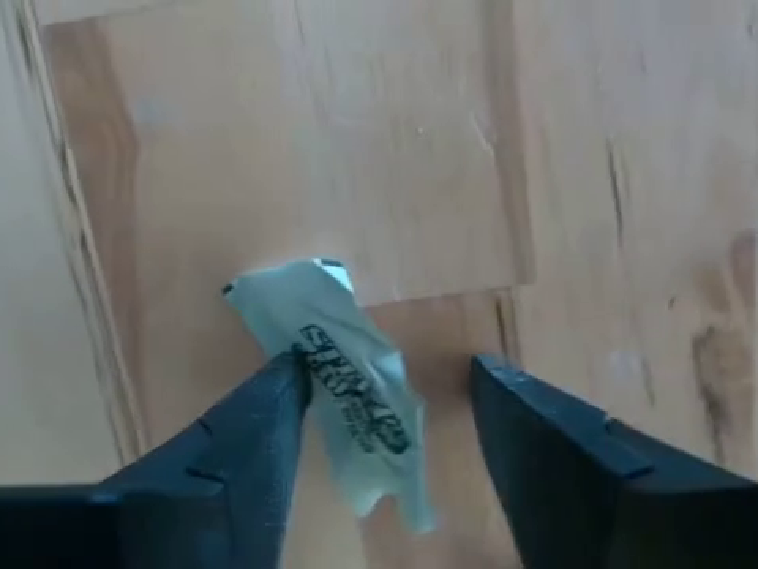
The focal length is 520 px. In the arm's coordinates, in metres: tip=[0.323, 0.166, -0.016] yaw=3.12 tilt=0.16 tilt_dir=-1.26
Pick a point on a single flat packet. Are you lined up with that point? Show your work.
Single flat packet: pixel (345, 402)
Where the gripper would land: (395, 372)
Error right in the picture ≈ -0.010 m
Error up in the picture ≈ -0.001 m
Picture right, in the arm's axes = (cos(yaw), sin(yaw)) = (cos(3.12), sin(3.12)) = (-1.000, 0.022)
Picture up, in the arm's axes = (-sin(yaw), cos(yaw)) = (-0.022, -1.000)
Move = error right × picture right + error up × picture up = -0.010 × (-1.000, 0.022) + (-0.001) × (-0.022, -1.000) = (0.010, 0.001) m
Target = tip + move = (0.323, 0.166) + (0.010, 0.001) = (0.333, 0.167) m
Distance to move = √(0.010² + 0.001²) = 0.010 m
Lined up (within 0.02 m)? 0.010 < 0.02, so yes
